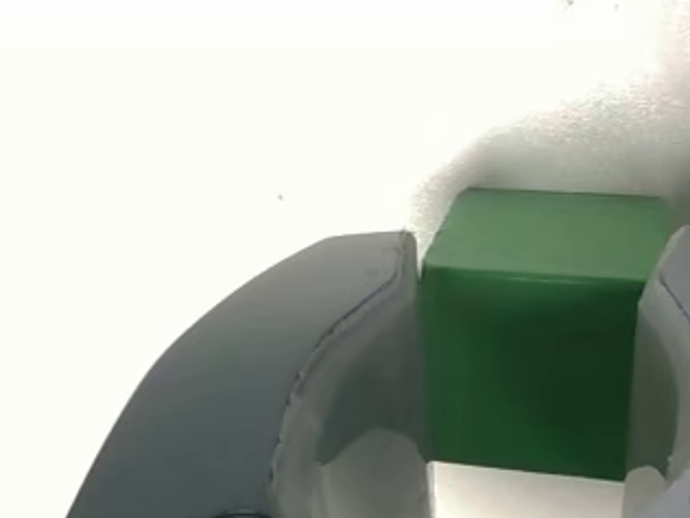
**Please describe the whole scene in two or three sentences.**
A close-up view shows a green block between two grey gripper fingers with pale inner pads. The surface around it is white and very brightly lit, with a soft grey shadow behind the block.

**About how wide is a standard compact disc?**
A standard compact disc is about 12 centimetres across.

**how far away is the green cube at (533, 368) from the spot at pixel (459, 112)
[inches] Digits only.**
2.3

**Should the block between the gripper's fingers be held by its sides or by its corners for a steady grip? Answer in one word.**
Sides

